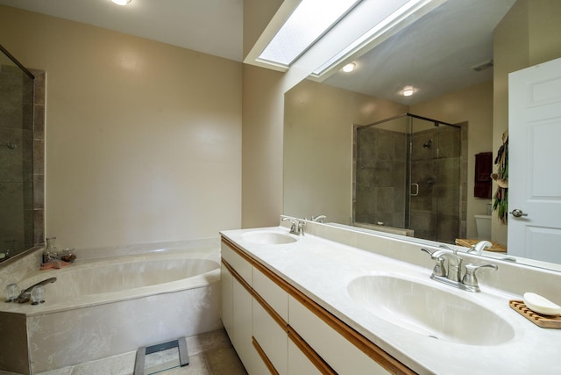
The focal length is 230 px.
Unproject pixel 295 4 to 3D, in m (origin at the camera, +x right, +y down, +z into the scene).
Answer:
(0.09, -1.02, 1.29)

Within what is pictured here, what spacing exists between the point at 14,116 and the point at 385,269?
296cm

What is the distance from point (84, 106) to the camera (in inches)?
86.4

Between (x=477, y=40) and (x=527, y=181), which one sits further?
(x=477, y=40)

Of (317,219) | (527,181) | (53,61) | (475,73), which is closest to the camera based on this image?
(527,181)

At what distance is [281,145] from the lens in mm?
2027

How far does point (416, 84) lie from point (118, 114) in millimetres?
2576

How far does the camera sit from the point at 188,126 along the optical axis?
2611 mm

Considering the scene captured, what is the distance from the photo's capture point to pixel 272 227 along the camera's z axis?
2.15 m

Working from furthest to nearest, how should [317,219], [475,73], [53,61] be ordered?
[53,61] > [317,219] > [475,73]

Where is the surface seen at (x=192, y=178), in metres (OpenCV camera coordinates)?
(-1.01, -0.10, 2.65)

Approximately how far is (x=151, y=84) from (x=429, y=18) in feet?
8.18

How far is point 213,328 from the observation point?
1854 mm

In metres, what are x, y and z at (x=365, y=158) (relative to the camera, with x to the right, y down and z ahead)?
(0.54, -0.18, 1.47)

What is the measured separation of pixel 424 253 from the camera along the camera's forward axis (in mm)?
964

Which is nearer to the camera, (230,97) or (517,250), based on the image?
(517,250)

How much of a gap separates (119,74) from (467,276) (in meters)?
3.05

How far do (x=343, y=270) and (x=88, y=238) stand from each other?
2471 mm

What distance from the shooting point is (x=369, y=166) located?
1.45m

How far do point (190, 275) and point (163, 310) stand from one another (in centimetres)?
69

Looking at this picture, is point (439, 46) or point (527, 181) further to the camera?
point (439, 46)

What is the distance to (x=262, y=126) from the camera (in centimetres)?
238

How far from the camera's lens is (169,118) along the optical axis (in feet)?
8.29
